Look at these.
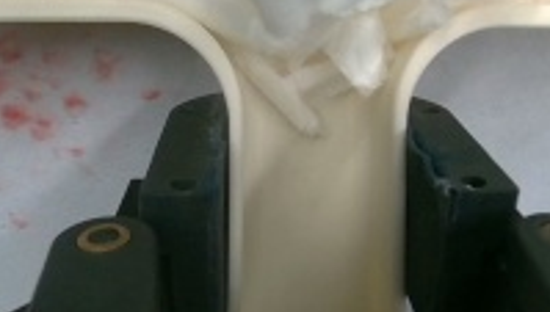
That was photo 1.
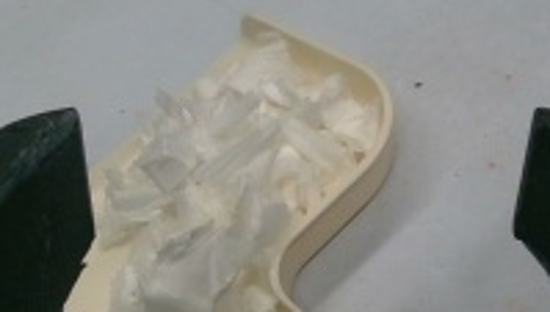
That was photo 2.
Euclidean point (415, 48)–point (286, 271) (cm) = 10.6
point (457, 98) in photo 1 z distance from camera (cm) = 11.2
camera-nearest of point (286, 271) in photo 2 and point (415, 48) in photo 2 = point (286, 271) in photo 2
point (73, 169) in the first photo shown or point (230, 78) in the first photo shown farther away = point (73, 169) in the first photo shown
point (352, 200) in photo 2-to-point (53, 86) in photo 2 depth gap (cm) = 11.0
